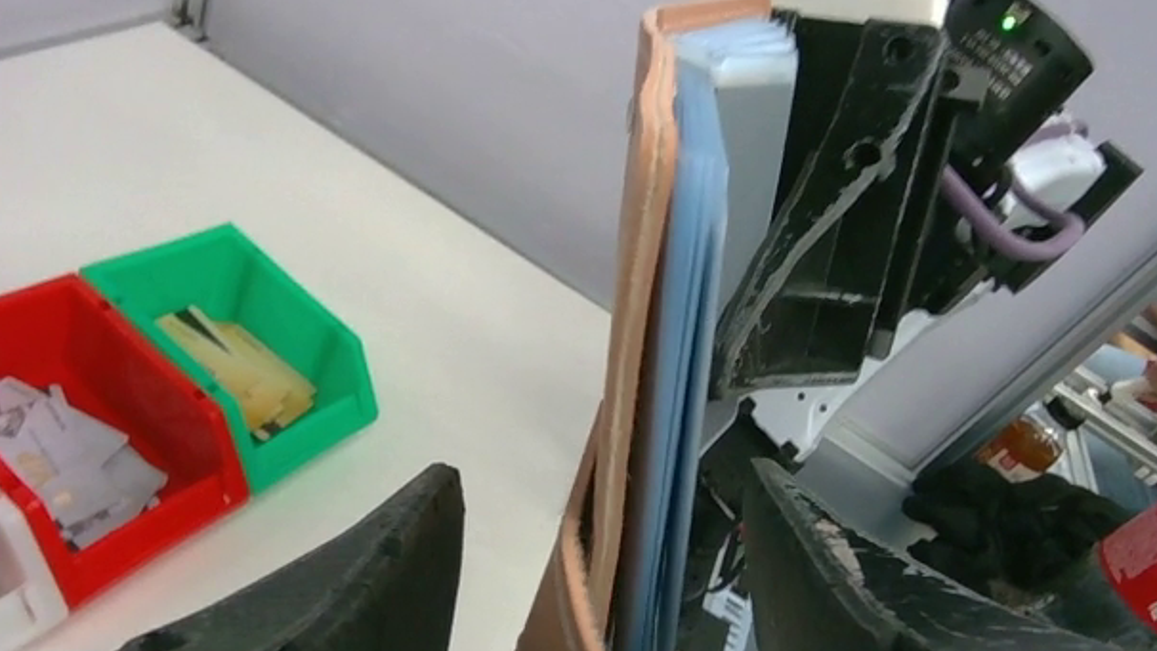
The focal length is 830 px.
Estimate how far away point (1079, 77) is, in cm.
29.2
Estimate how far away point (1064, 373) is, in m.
0.855
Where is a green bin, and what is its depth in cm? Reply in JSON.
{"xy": [212, 272], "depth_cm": 61.6}
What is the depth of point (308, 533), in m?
0.567
